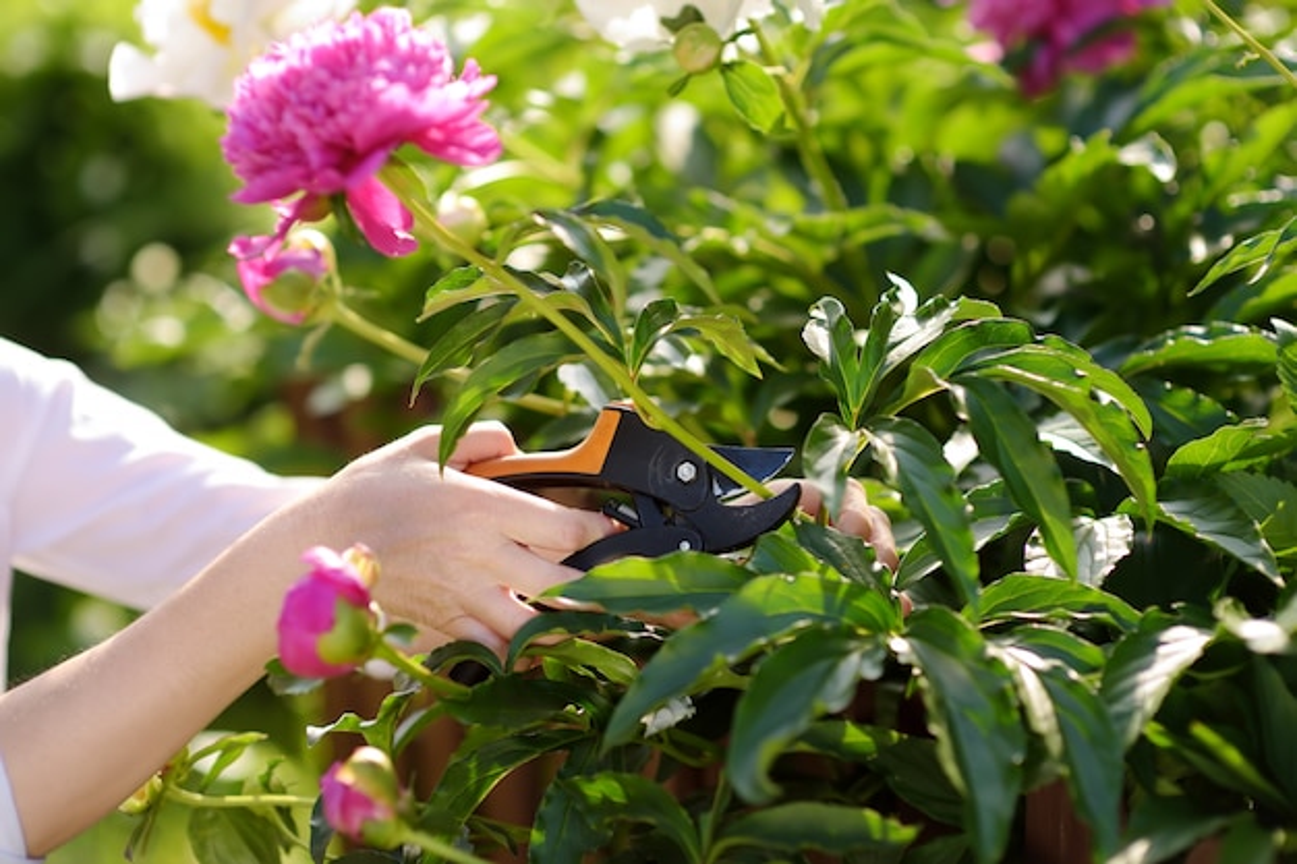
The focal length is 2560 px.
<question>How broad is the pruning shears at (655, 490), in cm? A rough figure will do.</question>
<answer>6 centimetres.</answer>
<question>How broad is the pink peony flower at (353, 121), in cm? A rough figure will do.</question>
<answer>11 centimetres.</answer>
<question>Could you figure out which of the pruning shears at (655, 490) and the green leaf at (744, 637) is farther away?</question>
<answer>The pruning shears.</answer>
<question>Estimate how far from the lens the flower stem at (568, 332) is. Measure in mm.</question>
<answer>1075 millimetres.</answer>
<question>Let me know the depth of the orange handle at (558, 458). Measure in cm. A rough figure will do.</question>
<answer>117 centimetres.</answer>
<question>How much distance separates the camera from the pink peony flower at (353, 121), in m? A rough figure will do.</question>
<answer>1.02 metres.</answer>
